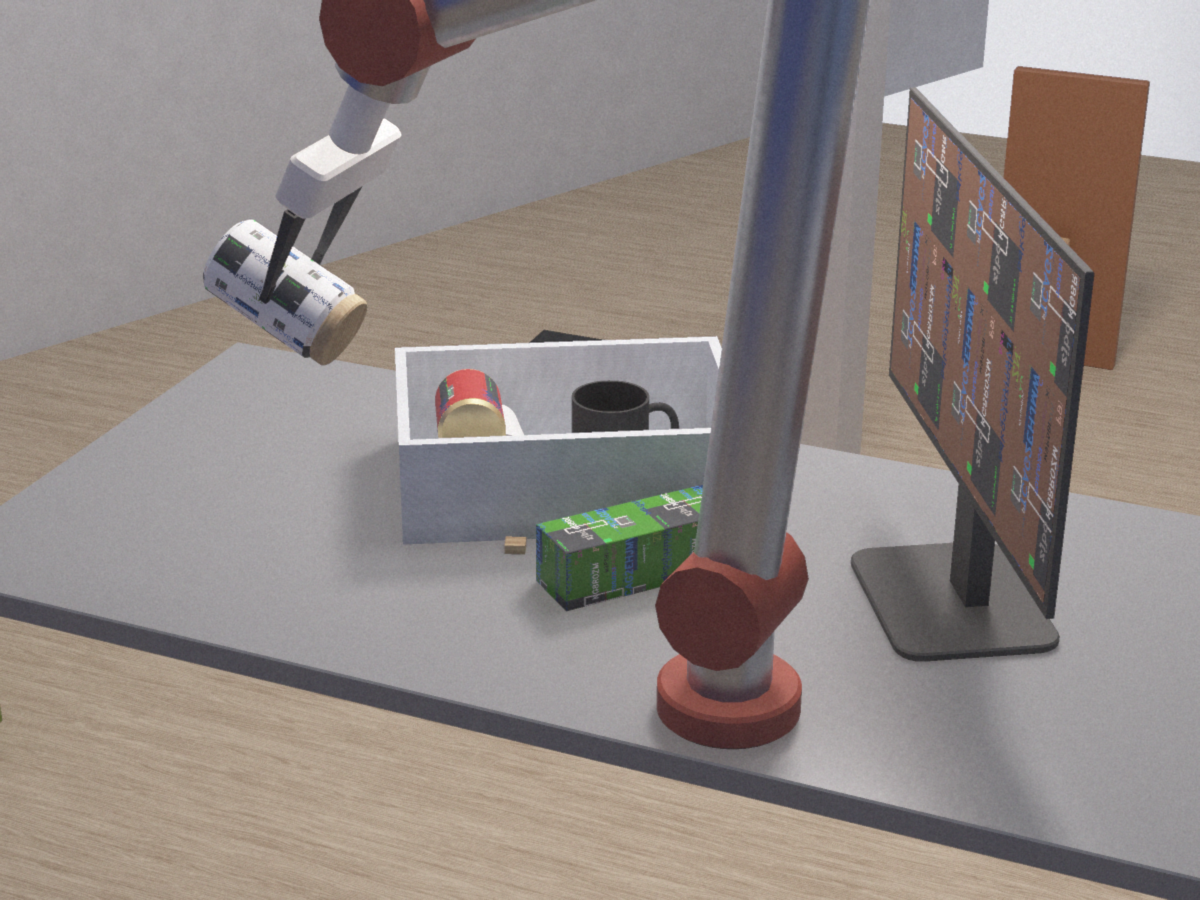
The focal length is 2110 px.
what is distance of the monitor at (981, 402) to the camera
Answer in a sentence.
It's 2.03 m away.
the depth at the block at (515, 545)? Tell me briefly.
2.27 m from the camera.
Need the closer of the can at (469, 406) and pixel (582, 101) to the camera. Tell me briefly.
The can at (469, 406), it seems.
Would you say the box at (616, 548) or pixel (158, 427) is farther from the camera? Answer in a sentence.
Pixel (158, 427) is deeper.
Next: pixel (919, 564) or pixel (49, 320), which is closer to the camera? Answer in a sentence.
It looks like pixel (919, 564) is nearer.
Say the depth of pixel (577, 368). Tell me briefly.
Approximately 2.49 m.
